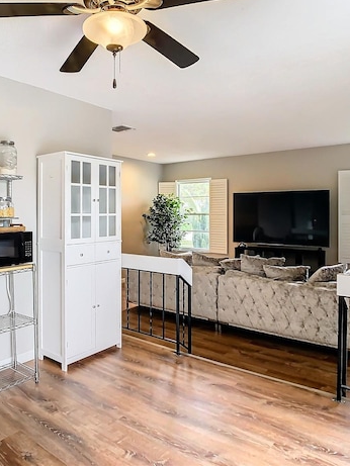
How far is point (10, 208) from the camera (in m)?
3.186
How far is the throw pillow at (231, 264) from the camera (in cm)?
443.6
